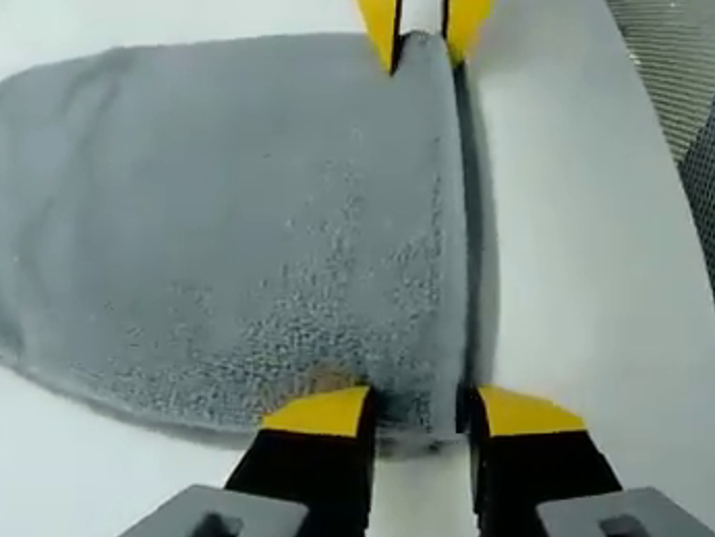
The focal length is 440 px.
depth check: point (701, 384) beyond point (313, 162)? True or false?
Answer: false
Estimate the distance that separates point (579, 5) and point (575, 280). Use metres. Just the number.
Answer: 0.185
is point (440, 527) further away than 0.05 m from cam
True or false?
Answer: true
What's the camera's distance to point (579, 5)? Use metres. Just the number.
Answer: 0.205
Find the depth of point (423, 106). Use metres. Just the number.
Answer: 0.171
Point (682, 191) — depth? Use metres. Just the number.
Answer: 0.142
